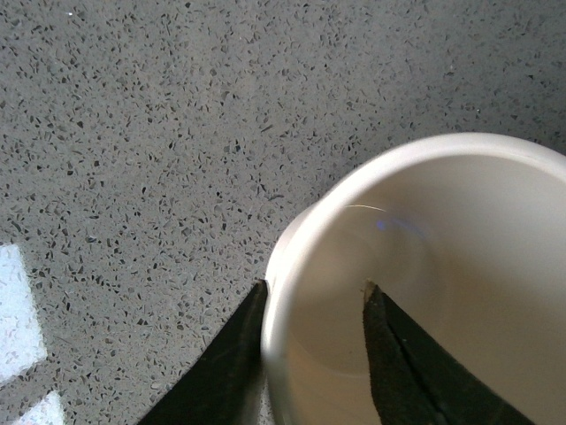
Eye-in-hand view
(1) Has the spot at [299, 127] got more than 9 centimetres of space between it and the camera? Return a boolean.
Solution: true
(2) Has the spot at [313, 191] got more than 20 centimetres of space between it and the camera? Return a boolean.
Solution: false
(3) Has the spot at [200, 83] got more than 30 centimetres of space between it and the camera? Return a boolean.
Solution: false
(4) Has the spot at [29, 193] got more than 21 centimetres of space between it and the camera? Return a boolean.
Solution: false
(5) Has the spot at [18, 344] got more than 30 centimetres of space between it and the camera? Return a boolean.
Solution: false
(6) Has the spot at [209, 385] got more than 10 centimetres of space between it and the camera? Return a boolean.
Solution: false
